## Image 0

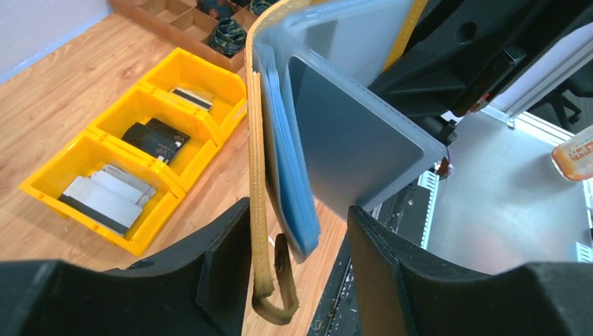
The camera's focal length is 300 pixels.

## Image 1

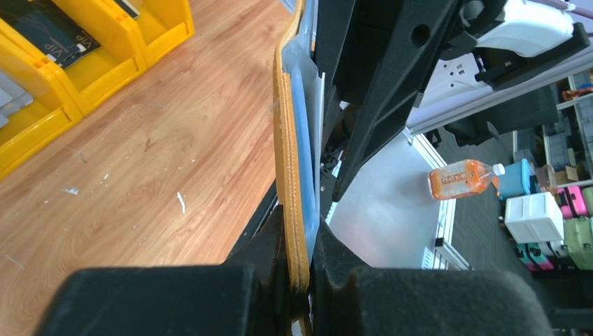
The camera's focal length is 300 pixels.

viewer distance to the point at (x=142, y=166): 44.1 cm.
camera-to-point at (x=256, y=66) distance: 63.5 cm.
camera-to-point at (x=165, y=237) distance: 43.6 cm.
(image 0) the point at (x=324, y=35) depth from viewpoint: 10.7 cm.
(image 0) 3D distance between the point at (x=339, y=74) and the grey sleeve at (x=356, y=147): 2.6 cm.
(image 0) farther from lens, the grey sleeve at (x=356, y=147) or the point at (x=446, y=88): The point at (x=446, y=88).
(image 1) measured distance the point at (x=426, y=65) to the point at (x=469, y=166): 81.3 cm.
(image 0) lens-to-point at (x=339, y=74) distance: 9.3 cm.
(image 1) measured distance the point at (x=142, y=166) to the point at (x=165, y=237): 11.0 cm.
